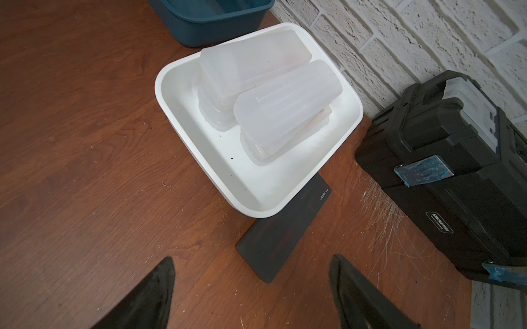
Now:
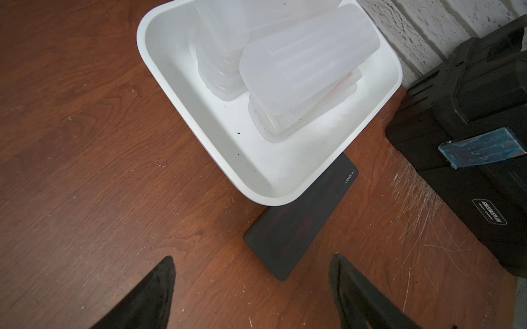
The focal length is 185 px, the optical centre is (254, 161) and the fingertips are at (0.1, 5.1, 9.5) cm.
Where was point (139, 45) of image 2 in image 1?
[156, 92]
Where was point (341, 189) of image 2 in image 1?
[317, 204]
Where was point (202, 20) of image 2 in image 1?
[205, 73]
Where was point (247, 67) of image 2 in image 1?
[239, 110]
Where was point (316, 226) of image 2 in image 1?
[296, 236]
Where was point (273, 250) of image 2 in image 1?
[261, 257]
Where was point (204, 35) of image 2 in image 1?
[206, 82]
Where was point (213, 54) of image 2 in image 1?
[212, 97]
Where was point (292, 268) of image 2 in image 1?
[276, 273]
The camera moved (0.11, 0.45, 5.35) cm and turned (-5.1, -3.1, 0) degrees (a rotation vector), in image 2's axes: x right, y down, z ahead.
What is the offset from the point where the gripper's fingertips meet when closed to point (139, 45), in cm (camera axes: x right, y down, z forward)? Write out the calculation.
In image 1: (156, 92)
Lens distortion: small
With the camera's turn undone = (156, 92) rotated by (5.1, 3.1, 0) degrees = (165, 75)
Shift in y = 75 - 45 = 30 px
Pixels from centre = 75 - 161 = -86 px
Depth = (focal length * move down - pixels from centre * move ahead) / shift = (185 * 0.45 - (-86) * 5.35) / 30 = (83.25 - (-460.1)) / 30 = 543.35 / 30 = 18.1 cm
Right of the camera ~ -11.3 cm
Down from the camera ~ -10.6 cm
Offset = (right, down, depth) - fingertips = (-11.3, -10.6, 18.1) - (0.1, 5.1, 9.5) = (-11.4, -15.7, 8.6) cm
If I closed now, would that point be between the fingertips? no
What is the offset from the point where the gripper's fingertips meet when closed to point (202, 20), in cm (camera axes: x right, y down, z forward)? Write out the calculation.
In image 1: (205, 73)
Lens distortion: small
With the camera's turn undone = (205, 73) rotated by (5.1, 3.1, 0) degrees = (213, 53)
Shift in y = 53 - 20 = 33 px
Pixels from centre = 53 - 161 = -108 px
Depth = (focal length * move down - pixels from centre * move ahead) / shift = (185 * 0.45 - (-108) * 5.35) / 33 = (83.25 - (-577.8)) / 33 = 661.05 / 33 = 20.0 cm
Right of the camera ~ -5.5 cm
Down from the camera ~ -14.2 cm
Offset = (right, down, depth) - fingertips = (-5.5, -14.2, 20.0) - (0.1, 5.1, 9.5) = (-5.6, -19.3, 10.5) cm
If I closed now, would that point be between the fingertips? no
